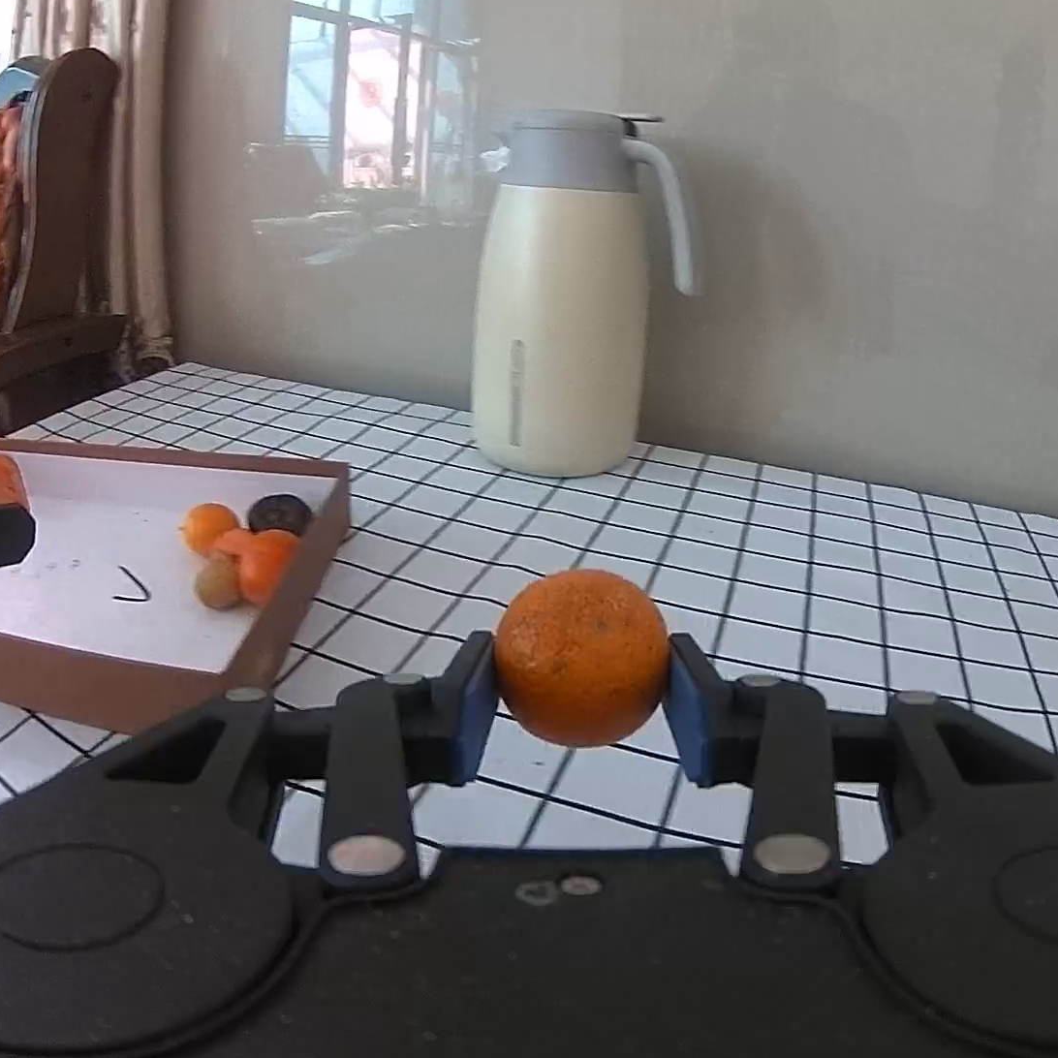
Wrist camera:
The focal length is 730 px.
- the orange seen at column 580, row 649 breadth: 1.2 in.
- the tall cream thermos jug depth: 19.4 in.
